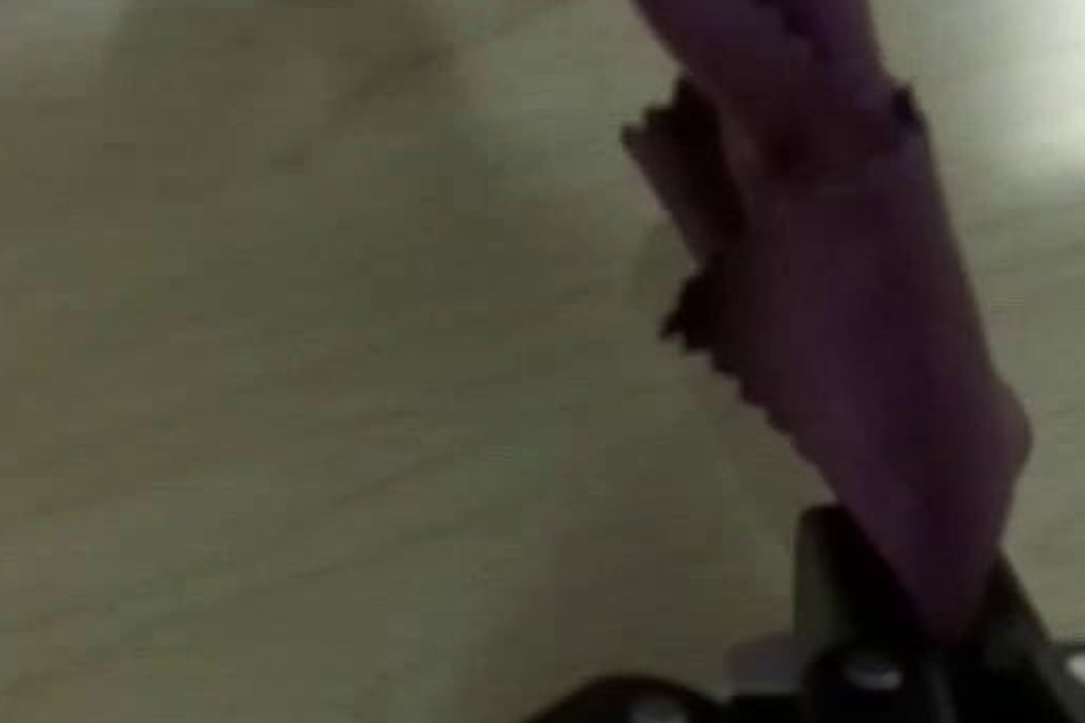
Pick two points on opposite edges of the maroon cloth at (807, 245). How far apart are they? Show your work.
Real span ~ 2.6 cm
Edge pixels: (684, 288), (945, 197)
Apparent span = sqrt((945 - 684)**2 + (288 - 197)**2) = 276 px
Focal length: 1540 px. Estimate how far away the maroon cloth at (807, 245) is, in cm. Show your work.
Distance from the camera = focal length * real span / apparent span = 1540 * 2.6 / 276 = 14.5 cm
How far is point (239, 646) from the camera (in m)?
0.19
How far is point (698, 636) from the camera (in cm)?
20.1
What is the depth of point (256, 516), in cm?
18.6
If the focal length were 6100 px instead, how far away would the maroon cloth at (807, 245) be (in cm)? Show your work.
Distance from the camera = focal length * real span / apparent span = 6100 * 2.6 / 276 = 57.5 cm
